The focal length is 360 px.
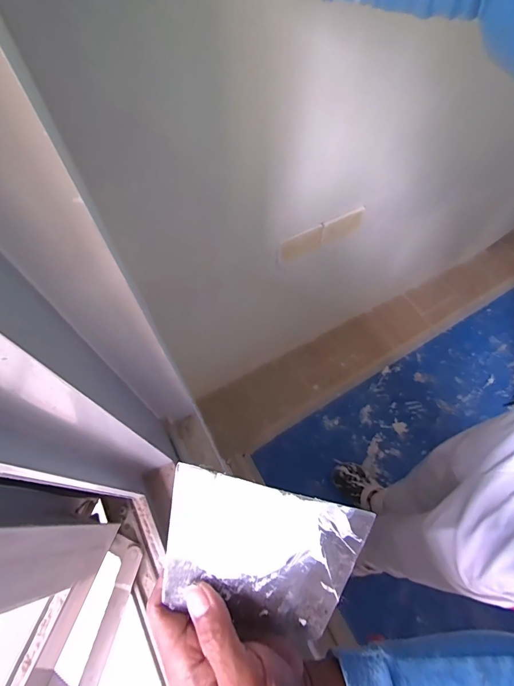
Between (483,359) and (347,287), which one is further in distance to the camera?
(347,287)

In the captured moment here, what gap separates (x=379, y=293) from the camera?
1.60 m

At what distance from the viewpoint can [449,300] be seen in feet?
5.14

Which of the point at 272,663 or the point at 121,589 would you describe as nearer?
the point at 272,663

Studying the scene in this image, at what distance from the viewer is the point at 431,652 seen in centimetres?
27.2

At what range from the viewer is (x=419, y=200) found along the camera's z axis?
1.64 metres

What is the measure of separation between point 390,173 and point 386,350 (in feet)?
2.62

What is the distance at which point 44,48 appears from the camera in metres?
0.79

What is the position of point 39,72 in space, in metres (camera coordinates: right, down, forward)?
(-0.503, -0.625, 0.823)

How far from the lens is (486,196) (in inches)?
63.38

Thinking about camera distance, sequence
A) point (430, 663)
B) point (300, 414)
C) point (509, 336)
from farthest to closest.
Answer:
point (509, 336) → point (300, 414) → point (430, 663)

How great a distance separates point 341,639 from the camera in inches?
40.48

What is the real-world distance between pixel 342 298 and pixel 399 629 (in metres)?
1.21

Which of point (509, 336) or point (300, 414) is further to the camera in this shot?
point (509, 336)

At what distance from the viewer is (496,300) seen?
159.5 cm

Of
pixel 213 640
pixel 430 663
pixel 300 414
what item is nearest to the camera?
pixel 213 640

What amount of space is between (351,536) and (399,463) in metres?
1.14

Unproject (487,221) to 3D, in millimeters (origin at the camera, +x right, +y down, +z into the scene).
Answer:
(1083, -570, 1668)

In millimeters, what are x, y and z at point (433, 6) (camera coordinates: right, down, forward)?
(138, -264, 279)

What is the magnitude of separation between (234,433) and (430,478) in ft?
2.19

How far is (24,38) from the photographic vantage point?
2.468ft

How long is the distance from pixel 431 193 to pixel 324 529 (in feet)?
5.78

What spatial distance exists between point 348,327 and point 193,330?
663mm
